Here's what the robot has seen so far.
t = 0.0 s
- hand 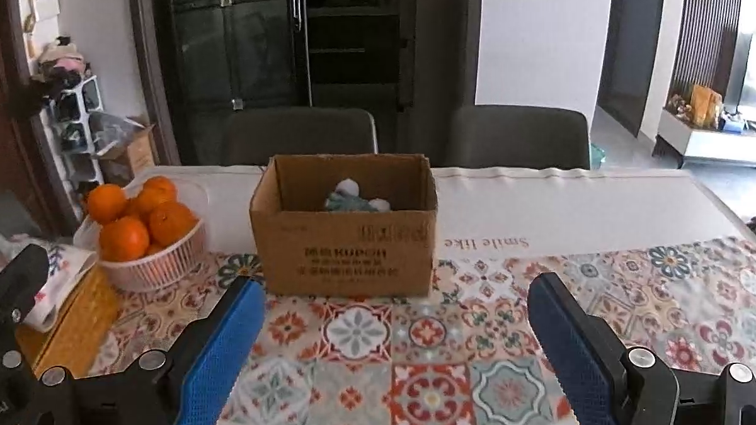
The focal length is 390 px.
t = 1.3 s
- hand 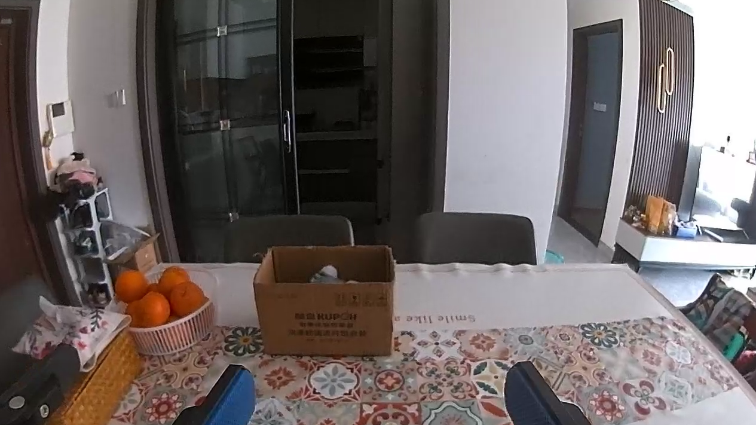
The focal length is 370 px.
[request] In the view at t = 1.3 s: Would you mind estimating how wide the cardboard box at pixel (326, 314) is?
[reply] The breadth of the cardboard box at pixel (326, 314) is about 230 millimeters.
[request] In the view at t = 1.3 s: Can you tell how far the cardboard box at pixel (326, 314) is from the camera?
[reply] Along the camera's viewing axis, the cardboard box at pixel (326, 314) is 599 millimeters out.
